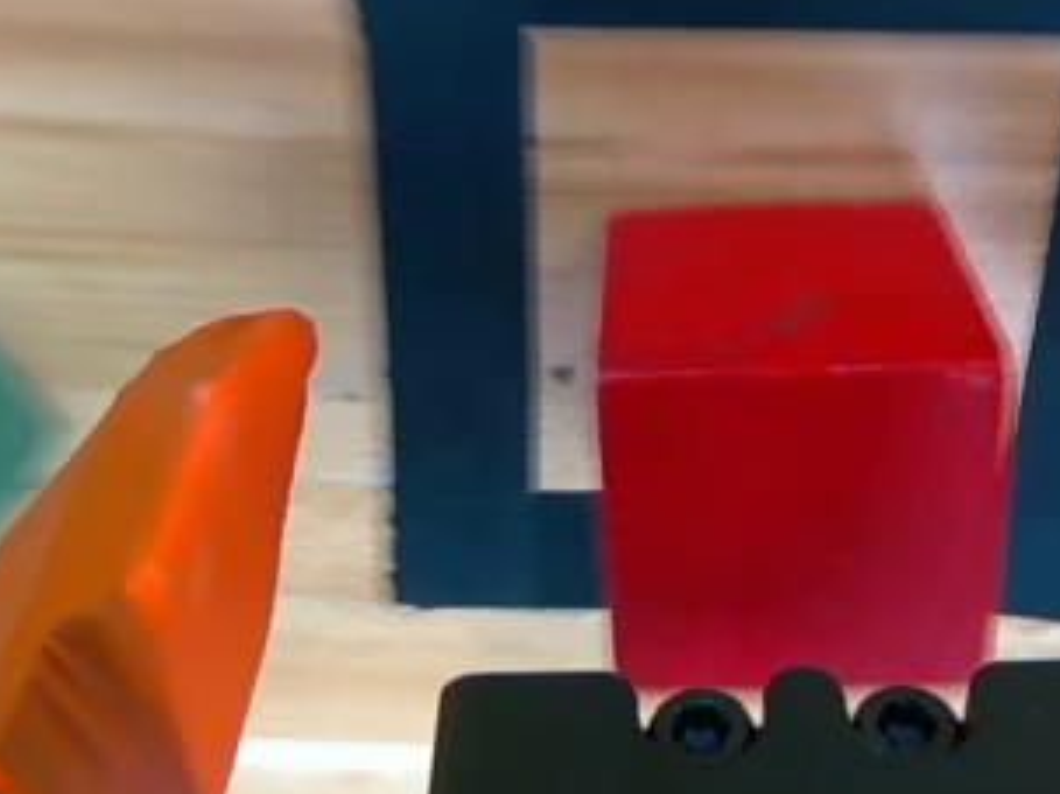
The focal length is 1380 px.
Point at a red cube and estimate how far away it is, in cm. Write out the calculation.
Pixel: (806, 362)
Edges: (599, 444), (1009, 444)
Apparent span = 1009 - 599 = 410 px
Physical span ≈ 3.8 cm
Distance = focal length · physical span / apparent span = 1380 · 3.8 / 410 = 12.8 cm
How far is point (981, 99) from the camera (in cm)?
16.0
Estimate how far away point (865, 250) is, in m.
0.153
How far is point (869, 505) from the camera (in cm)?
13.0
